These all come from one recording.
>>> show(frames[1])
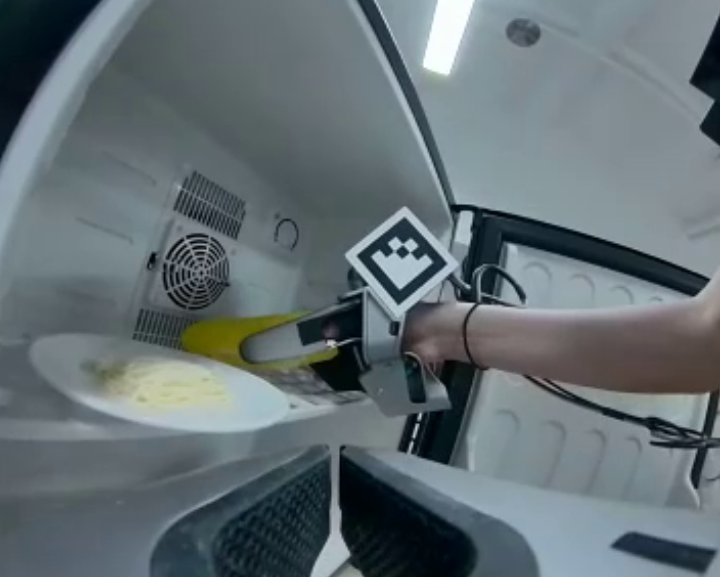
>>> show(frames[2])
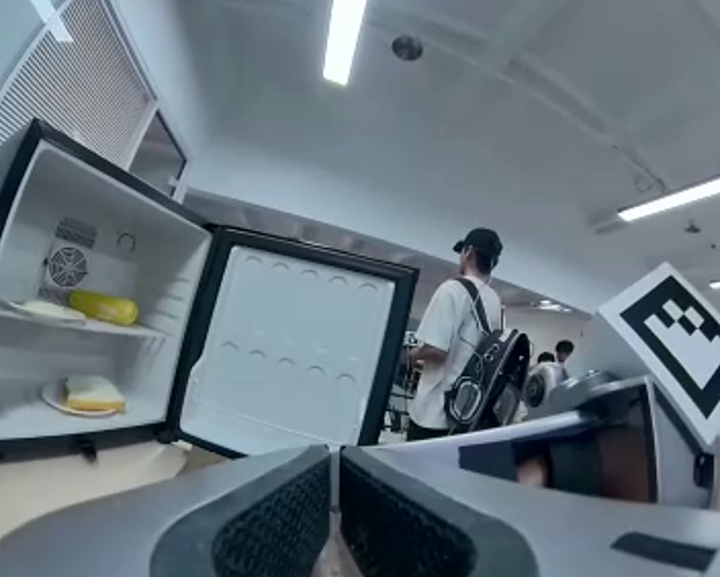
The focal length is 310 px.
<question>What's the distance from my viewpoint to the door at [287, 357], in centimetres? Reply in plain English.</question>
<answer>It's about 56.4 cm away.</answer>
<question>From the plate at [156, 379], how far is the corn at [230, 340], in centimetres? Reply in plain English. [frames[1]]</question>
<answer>approx 13.1 cm</answer>
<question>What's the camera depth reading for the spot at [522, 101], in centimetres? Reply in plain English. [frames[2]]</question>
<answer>270.9 cm or so.</answer>
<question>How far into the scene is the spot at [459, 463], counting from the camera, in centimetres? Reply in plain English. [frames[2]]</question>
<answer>The camera is 8.8 cm from the spot at [459, 463].</answer>
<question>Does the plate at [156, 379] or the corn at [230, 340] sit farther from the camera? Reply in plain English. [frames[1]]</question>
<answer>I'd go with the corn.</answer>
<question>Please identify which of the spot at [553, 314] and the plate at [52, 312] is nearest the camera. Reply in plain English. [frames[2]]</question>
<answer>the plate at [52, 312]</answer>
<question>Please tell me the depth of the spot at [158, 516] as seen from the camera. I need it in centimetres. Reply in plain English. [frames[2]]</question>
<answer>The depth is 5.3 cm.</answer>
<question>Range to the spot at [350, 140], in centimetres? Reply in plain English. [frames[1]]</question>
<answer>Depth: 25.3 cm.</answer>
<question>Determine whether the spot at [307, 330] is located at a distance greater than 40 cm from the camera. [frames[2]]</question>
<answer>Yes</answer>
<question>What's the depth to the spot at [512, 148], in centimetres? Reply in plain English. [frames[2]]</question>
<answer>330.7 cm or so.</answer>
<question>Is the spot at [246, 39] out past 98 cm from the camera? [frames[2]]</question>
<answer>Yes</answer>
